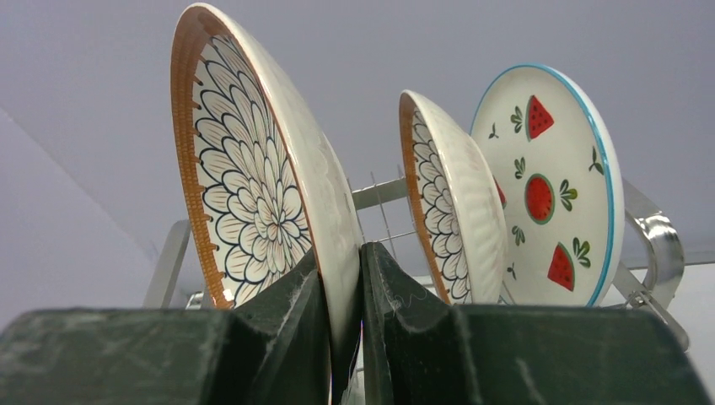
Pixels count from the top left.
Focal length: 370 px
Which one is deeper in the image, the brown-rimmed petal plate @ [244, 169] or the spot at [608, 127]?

spot at [608, 127]

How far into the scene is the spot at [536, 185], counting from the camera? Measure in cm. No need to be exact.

29

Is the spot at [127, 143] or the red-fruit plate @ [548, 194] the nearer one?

red-fruit plate @ [548, 194]

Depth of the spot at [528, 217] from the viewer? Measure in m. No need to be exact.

0.31

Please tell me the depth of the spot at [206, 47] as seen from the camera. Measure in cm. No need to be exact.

19

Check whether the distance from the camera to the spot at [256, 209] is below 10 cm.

No

